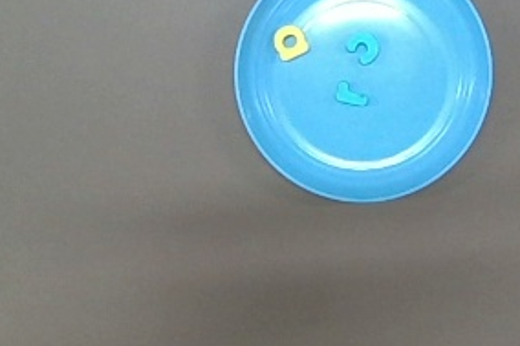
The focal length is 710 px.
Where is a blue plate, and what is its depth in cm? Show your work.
Pixel: (425, 129)
Opposite edges: (235, 74), (493, 74)
Span in pixels = 493 - 235 = 258 px
True span ≈ 19.8 cm
Depth = focal length × true span / span in pixels = 710 × 19.8 / 258 = 54.5 cm
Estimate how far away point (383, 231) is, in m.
0.584
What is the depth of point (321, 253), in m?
0.588
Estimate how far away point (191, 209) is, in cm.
58.5
